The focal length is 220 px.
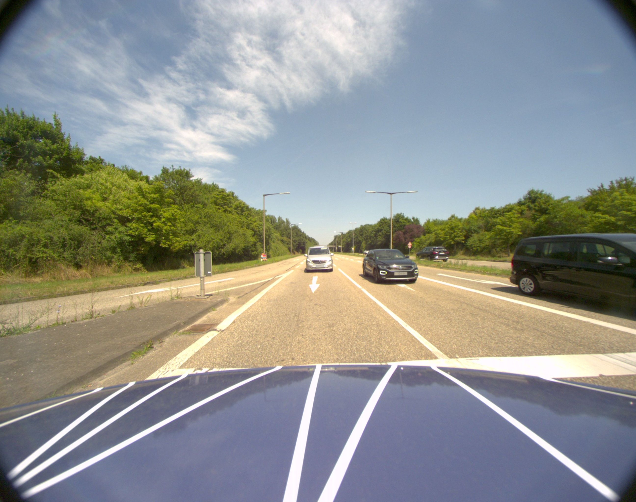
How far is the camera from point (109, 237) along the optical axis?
627 inches

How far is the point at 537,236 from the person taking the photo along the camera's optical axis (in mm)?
28699

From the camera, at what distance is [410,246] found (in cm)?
4725

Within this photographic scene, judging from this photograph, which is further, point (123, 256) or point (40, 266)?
point (123, 256)

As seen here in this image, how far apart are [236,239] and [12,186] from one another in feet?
48.2

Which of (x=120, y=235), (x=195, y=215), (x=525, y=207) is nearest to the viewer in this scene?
(x=120, y=235)

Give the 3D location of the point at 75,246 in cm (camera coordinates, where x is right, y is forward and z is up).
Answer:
(-1540, 1411, 41)

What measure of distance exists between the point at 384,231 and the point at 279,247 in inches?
1309

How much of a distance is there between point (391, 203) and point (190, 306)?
2750 centimetres

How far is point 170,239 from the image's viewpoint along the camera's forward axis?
17454 millimetres

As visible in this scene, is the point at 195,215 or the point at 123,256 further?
the point at 195,215

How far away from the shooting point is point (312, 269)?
49.3ft

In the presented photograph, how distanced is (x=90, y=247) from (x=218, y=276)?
833 cm

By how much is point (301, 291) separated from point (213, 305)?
3614mm

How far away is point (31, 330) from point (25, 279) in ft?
40.4

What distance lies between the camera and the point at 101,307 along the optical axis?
695 cm

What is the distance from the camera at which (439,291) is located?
8415mm

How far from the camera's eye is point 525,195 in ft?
120

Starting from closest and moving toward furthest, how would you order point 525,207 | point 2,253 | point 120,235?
point 2,253
point 120,235
point 525,207

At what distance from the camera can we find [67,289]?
947 centimetres

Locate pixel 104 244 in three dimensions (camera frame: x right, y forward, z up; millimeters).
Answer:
(-14902, 15486, 657)

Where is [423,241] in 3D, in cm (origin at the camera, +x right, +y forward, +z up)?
(2538, 5419, 288)
